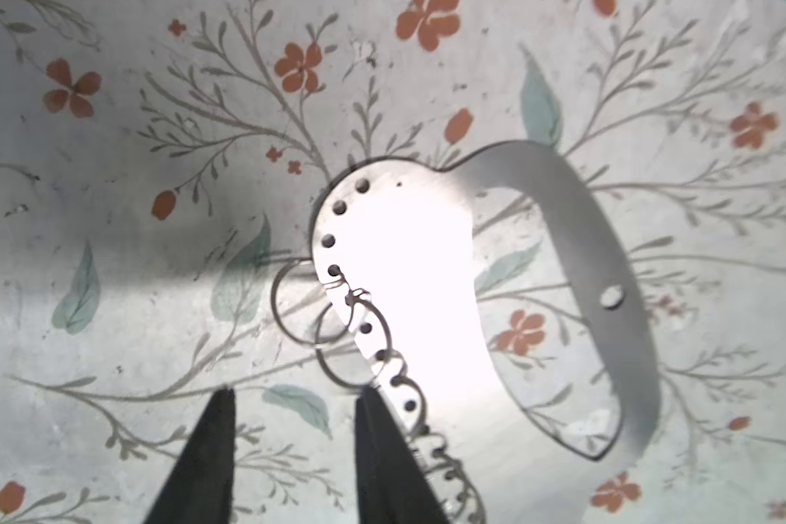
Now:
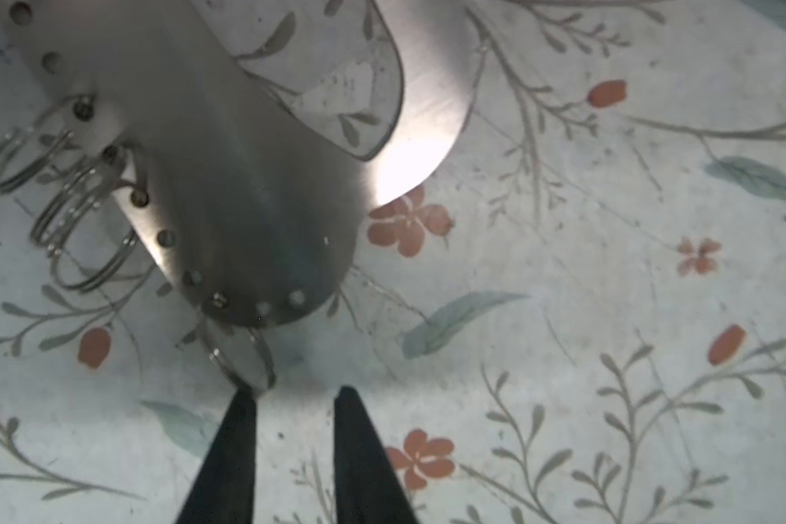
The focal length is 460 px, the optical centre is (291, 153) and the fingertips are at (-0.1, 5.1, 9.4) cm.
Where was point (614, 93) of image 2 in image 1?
[743, 423]
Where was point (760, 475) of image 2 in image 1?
out of view
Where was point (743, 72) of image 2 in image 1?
out of view
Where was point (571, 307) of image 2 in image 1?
out of view
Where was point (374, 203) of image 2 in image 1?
[597, 485]
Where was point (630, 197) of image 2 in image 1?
[744, 477]
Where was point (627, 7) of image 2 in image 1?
[755, 379]
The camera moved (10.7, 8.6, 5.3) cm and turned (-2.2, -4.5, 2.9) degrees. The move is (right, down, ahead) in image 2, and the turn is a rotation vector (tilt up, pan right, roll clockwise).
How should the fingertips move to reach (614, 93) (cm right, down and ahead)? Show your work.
Same point in image 1: (743, 423)
Lens distortion: small, but non-square pixels can throw off triangulation
Depth by eye ≈ 9.7 cm
Right of the camera = (x − centre x) × depth ÷ focal length = (614 − 291) × 9.7 ÷ 460 = 6.8 cm
Down from the camera = (y − centre y) × depth ÷ focal length = (93 − 153) × 9.7 ÷ 460 = -1.3 cm
Offset = (right, down, depth) − fingertips = (6.8, -1.3, 9.7) − (-0.1, 5.1, 9.4) = (6.9, -6.4, 0.3) cm
Would the fingertips close on that exact spot? no
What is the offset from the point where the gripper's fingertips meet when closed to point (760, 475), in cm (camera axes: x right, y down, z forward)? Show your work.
Same point in image 1: out of view, so can't triangulate
Depth by eye ≈ 12.4 cm
Right of the camera ≈ 12.7 cm
Down from the camera ≈ 8.1 cm
Offset = (right, down, depth) − fingertips = (12.7, 8.1, 12.4) − (-0.1, 5.1, 9.4) = (12.8, 3.0, 3.0) cm
Would the fingertips close on that exact spot? no
